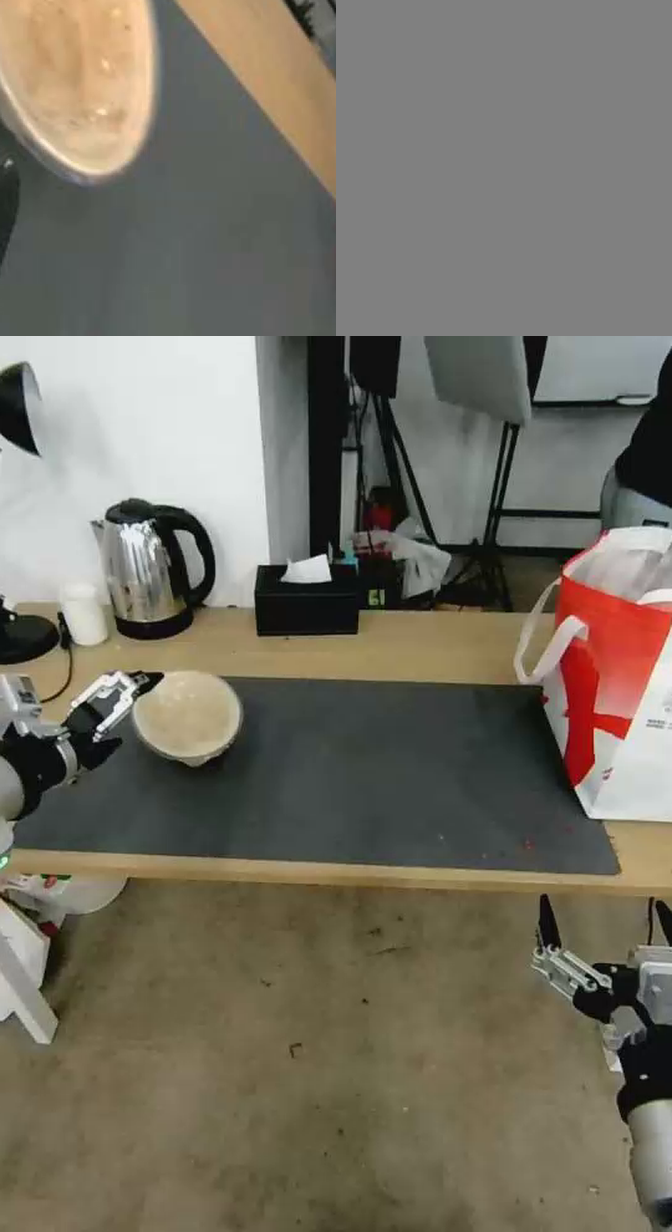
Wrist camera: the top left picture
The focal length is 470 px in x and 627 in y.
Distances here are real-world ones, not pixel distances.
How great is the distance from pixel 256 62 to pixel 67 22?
1.184 ft

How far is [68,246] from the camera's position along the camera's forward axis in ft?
1.01

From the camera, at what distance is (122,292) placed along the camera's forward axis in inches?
13.05

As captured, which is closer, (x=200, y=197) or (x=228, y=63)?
(x=200, y=197)

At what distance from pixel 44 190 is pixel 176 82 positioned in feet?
0.64

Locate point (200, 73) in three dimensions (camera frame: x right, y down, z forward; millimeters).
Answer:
(35, -77, 502)

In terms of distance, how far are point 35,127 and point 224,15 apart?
40.8 centimetres

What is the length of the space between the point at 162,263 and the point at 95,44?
13.9cm

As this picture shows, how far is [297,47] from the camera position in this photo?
2.558 feet

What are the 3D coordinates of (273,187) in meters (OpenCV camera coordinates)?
(0.126, 0.017, 0.555)

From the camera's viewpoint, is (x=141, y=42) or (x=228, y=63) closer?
(x=141, y=42)

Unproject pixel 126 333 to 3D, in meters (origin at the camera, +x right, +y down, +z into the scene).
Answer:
(-0.028, 0.084, 0.325)

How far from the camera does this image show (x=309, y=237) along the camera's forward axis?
584 millimetres

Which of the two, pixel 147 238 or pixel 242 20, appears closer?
pixel 147 238

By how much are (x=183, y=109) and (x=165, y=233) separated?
11.2 cm

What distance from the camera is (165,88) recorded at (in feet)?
1.45

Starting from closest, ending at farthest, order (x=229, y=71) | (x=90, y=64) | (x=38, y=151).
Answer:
(x=38, y=151)
(x=90, y=64)
(x=229, y=71)

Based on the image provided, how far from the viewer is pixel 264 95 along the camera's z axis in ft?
2.01

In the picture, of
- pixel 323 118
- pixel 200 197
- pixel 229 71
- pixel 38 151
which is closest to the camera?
pixel 38 151

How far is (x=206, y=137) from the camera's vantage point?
1.556ft

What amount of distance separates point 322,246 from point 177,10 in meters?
0.30

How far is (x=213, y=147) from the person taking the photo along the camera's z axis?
0.48 meters

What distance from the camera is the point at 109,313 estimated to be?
0.32 metres
